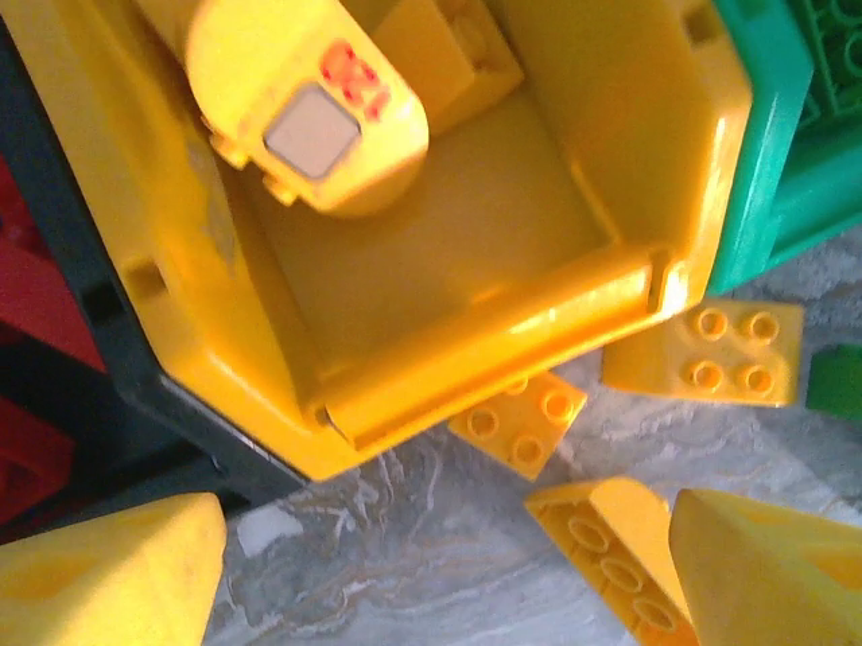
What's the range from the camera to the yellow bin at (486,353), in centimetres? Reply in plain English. The camera is 13.5cm from the yellow bin at (486,353).
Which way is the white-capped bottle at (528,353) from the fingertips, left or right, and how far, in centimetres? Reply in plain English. This image doesn't seem to have a white-capped bottle in it.
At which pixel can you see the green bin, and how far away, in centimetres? (773,148), 10.8cm
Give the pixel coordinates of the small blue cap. I can't find the small blue cap in this picture.
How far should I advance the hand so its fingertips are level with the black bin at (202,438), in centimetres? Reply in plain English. Roughly 2.2cm ahead of the tips.
